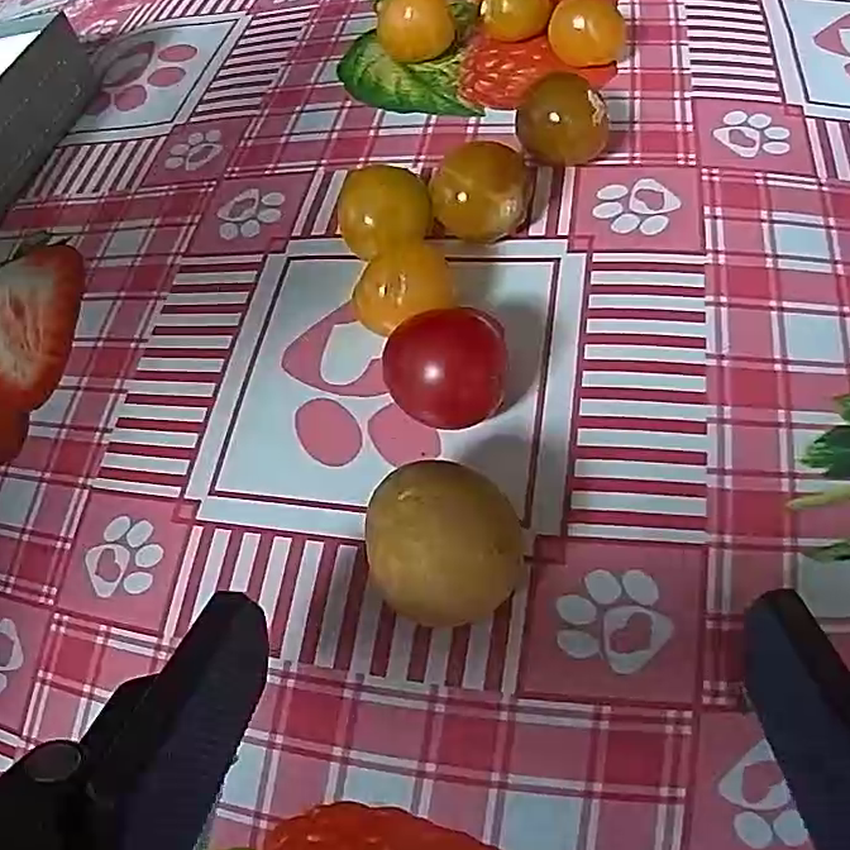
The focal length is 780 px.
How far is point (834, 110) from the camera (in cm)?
18.3
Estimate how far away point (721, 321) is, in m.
0.153
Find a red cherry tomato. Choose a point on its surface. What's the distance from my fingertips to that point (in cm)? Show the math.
Where the fingertips would meet: at (507, 617), depth ≈ 12.9 cm
Red cherry tomato: at (447, 357), depth ≈ 13.6 cm
Ahead = object depth - fingertip depth = 13.6 - 12.9 = 0.7 cm
Right of the fingertips ≈ -1.1 cm
Down from the fingertips ≈ -4.4 cm
Straight-line distance = √(ahead² + right² + down²) = √(0.7² + (-1.1)² + (-4.4)²) = 4.6 cm
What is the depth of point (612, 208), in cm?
17.2
